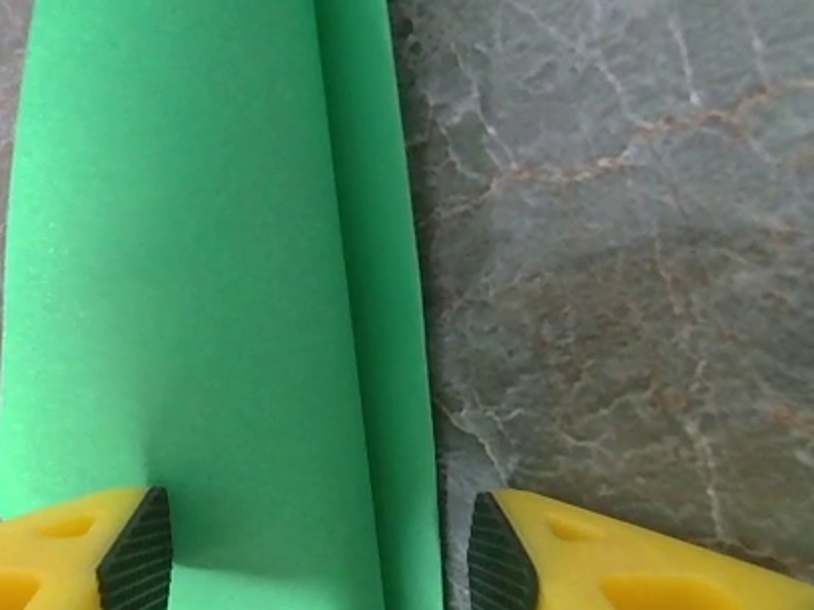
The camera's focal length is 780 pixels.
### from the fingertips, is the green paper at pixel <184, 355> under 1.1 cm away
No

